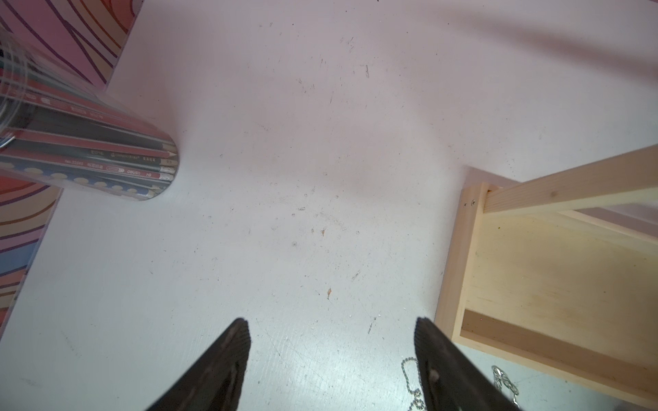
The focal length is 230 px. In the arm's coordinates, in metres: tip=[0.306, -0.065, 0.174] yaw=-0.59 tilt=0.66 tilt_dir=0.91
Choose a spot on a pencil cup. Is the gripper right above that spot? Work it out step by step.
Pencil cup: at (89, 149)
Going straight down, the gripper lands at: (322, 280)
Offset right in the image ≈ -0.184 m
Offset up in the image ≈ 0.104 m
Image right, in the arm's axes = (cos(yaw), sin(yaw)) = (cos(-0.59), sin(-0.59)) = (0.831, -0.556)
Image up, in the arm's axes = (-sin(yaw), cos(yaw)) = (0.556, 0.831)
Move = offset right × image right + offset up × image up = -0.184 × (0.831, -0.556) + 0.104 × (0.556, 0.831) = (-0.095, 0.189) m
New position = tip + move = (0.306, -0.065) + (-0.095, 0.189) = (0.211, 0.124) m
Length of the move = √((-0.095)² + 0.189²) = 0.212 m
Lined up (within 0.02 m)? 0.212 ≥ 0.02, so no
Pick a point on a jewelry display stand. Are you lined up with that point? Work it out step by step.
Jewelry display stand: at (533, 278)
Going straight down, the gripper lands at: (322, 280)
Offset right in the image ≈ 0.236 m
Offset up in the image ≈ -0.001 m
Image right, in the arm's axes = (cos(yaw), sin(yaw)) = (cos(-0.59), sin(-0.59)) = (0.831, -0.556)
Image up, in the arm's axes = (-sin(yaw), cos(yaw)) = (0.556, 0.831)
Move = offset right × image right + offset up × image up = 0.236 × (0.831, -0.556) + (-0.001) × (0.556, 0.831) = (0.196, -0.132) m
New position = tip + move = (0.306, -0.065) + (0.196, -0.132) = (0.502, -0.197) m
Length of the move = √(0.196² + (-0.132)²) = 0.236 m
Lined up (within 0.02 m)? 0.236 ≥ 0.02, so no
